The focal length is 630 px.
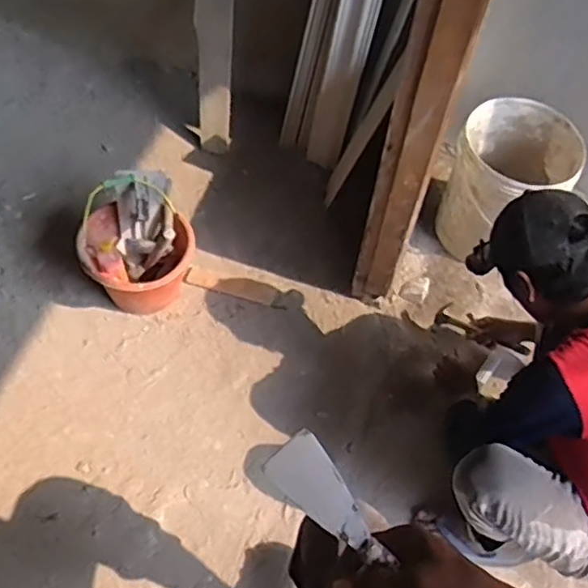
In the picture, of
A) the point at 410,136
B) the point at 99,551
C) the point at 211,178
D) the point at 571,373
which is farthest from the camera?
the point at 211,178

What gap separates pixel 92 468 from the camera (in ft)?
4.879

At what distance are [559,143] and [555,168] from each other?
2.88 inches

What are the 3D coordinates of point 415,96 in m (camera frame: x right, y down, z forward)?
(0.226, -0.361, 1.192)

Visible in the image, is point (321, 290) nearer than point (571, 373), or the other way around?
point (571, 373)

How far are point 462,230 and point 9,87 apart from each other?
1.548m

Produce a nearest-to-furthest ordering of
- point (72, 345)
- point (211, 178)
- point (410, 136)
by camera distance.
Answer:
1. point (410, 136)
2. point (72, 345)
3. point (211, 178)

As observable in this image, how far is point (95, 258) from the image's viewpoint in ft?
5.243

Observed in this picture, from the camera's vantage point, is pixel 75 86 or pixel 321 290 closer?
pixel 321 290

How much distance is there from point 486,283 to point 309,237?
53.2 cm

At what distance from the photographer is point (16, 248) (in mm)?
1809

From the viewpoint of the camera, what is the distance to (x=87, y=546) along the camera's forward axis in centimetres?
139.1

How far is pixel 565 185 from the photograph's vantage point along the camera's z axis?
166.3cm

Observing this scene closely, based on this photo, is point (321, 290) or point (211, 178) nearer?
point (321, 290)

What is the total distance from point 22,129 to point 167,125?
45.0cm

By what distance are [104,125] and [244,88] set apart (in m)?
0.491

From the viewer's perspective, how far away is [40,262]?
1787mm

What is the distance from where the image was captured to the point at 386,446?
5.170 ft

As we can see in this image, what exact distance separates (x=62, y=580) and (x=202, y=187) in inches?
45.54

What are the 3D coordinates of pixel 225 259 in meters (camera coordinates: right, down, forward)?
(-0.195, -0.096, 1.835)

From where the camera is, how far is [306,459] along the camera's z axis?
479mm

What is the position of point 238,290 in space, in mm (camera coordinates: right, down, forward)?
(-153, -8, 1773)

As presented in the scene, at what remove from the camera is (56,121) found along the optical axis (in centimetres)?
209.3
